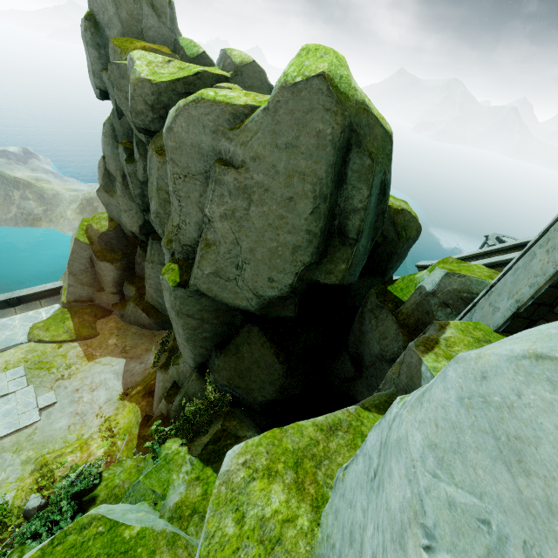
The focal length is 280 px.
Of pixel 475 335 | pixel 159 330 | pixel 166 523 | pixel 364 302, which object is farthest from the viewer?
pixel 159 330

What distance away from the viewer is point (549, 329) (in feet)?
6.28

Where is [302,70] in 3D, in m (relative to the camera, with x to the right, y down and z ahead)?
(0.40, -3.62, 4.83)

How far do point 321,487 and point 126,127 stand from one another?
18028 mm

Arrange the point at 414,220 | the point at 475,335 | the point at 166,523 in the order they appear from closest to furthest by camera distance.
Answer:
the point at 475,335, the point at 166,523, the point at 414,220

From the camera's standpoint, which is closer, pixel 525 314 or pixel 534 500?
pixel 534 500

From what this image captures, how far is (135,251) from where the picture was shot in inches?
851

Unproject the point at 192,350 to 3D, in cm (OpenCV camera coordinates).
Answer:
(-281, 230, 903)

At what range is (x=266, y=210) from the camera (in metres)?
5.79

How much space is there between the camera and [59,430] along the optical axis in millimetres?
14633

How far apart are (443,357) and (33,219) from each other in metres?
60.9

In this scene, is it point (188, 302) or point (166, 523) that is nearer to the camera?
point (166, 523)

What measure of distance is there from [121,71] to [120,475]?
521 inches

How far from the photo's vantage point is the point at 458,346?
4488 millimetres

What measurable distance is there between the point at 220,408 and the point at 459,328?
6.32 meters

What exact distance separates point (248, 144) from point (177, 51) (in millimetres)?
11998

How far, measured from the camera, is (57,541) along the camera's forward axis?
5066 millimetres

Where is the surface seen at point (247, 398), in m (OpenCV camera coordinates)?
(-0.95, 3.57, 8.30)

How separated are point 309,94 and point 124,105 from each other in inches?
403

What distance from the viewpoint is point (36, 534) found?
5.98m

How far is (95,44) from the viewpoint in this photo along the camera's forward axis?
12.9m

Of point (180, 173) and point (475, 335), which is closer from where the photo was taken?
point (475, 335)

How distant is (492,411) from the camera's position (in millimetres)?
1569
